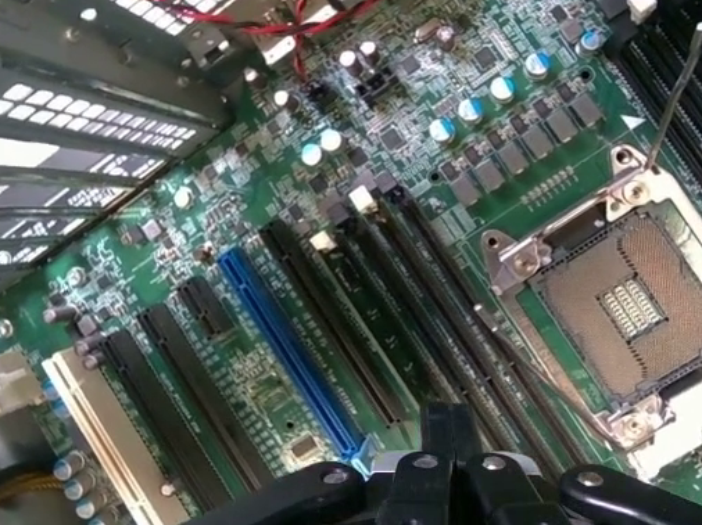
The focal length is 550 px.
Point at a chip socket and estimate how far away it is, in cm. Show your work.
Location: (627, 297)
Edge pixels: (589, 240), (681, 377)
Size in the image = √((681 - 589)² + (377 - 240)²) = 165 px
Physical size ≈ 5.8 cm
Depth = focal length · physical size / size in the image = 550 · 5.8 / 165 = 19.3 cm
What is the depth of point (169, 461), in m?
0.223
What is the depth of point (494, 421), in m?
0.203
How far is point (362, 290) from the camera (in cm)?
20.6
